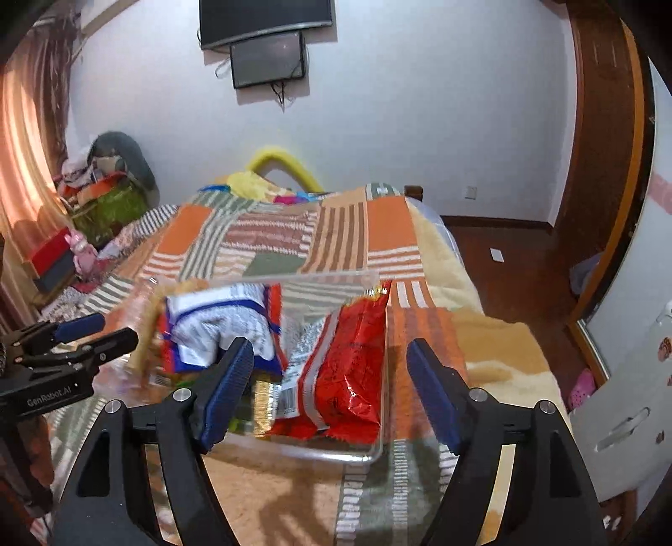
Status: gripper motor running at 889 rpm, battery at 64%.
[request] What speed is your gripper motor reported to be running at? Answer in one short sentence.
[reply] My gripper motor is reported to be running at 889 rpm.
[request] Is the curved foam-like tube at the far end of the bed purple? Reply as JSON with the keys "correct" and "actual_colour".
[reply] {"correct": false, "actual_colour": "yellow"}
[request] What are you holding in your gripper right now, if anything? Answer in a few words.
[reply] Nothing; the jaws are open.
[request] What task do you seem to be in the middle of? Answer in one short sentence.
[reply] I seem to be picking up or sorting snack packets in a clear plastic container on a bed.
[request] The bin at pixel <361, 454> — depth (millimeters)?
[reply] 106
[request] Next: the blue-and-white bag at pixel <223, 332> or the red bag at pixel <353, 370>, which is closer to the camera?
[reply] red bag
